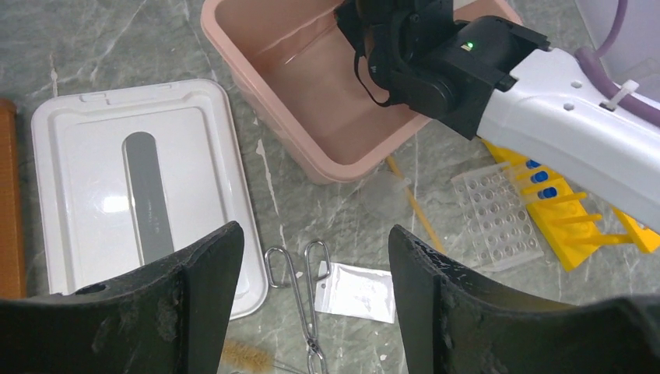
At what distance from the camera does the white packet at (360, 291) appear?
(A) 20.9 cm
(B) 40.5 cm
B
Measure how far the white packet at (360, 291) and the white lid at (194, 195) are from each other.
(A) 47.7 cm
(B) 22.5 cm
B
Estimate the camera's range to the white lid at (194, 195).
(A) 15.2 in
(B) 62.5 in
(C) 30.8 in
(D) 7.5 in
A
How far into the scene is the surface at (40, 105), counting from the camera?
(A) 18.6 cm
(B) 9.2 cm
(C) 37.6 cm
C
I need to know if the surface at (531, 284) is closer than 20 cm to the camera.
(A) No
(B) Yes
A
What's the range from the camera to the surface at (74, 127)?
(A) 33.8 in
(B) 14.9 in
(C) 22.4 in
B
